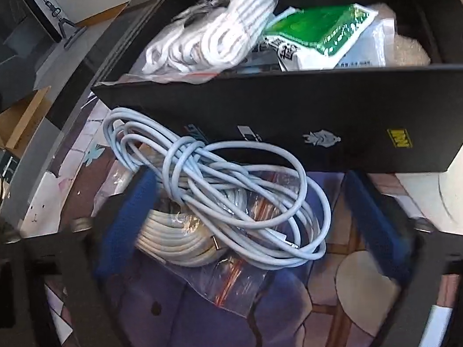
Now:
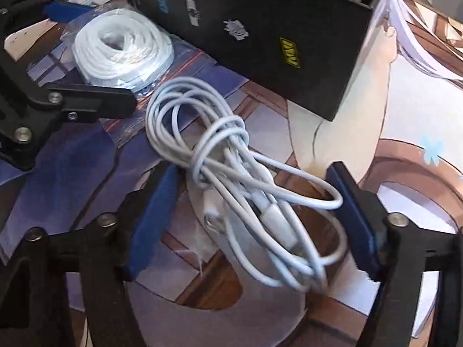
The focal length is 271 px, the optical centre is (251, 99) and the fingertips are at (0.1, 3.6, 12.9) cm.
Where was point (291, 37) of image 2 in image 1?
[400, 124]
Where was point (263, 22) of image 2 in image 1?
[358, 120]
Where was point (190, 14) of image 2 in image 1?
[247, 139]
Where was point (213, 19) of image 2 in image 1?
[279, 132]
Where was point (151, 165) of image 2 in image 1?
[299, 320]
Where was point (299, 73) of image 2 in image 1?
[410, 149]
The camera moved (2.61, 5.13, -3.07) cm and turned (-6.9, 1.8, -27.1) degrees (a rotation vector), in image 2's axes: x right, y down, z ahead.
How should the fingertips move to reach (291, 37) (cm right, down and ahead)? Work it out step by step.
Match in image 1: (400, 124)
Lens distortion: too large to triangulate
Depth by eye ≈ 12.1 cm
Right of the camera ≈ 1.9 cm
Down from the camera ≈ -2.9 cm
Offset = (right, down, depth) − fingertips = (1.9, -2.9, 12.1) − (0.1, 3.6, 12.9) = (1.8, -6.5, -0.8) cm
Would closing now pinch that exact spot? no
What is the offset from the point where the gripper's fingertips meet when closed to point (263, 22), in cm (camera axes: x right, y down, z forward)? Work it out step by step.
Match in image 1: (358, 120)
Lens distortion: small
With the camera's turn undone = (358, 120) rotated by (6.9, -1.8, 27.1) degrees = (334, 132)
Parallax in y = 132 − 22 = 110 px
Pixels from centre = 132 − 99 = 33 px
Depth = (focal length × move down − pixels from centre × move ahead) ÷ parallax = (271 × 5.13 − 33 × (-3.07)) ÷ 110 = (1390.23 − (-101.31)) ÷ 110 = 1491.54 ÷ 110 = 13.6 cm
Right of the camera = (x − centre x) × depth ÷ focal length = (263 − 251) × 13.6 ÷ 271 = 0.6 cm
Down from the camera = (y − centre y) × depth ÷ focal length = (22 − 99) × 13.6 ÷ 271 = -3.9 cm
Offset = (right, down, depth) − fingertips = (0.6, -3.9, 13.6) − (0.1, 3.6, 12.9) = (0.5, -7.5, 0.7) cm
Would closing now pinch that exact spot? no
